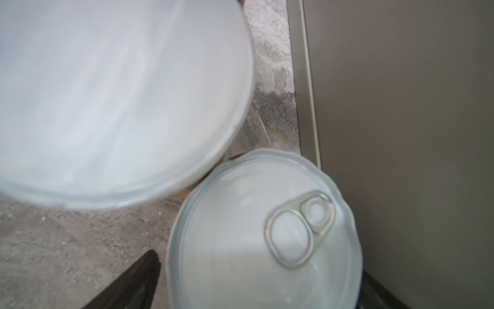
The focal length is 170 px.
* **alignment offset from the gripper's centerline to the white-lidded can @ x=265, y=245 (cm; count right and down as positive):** [0.9, -3.2]
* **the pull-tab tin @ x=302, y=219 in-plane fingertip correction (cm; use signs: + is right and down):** [2.5, -3.7]
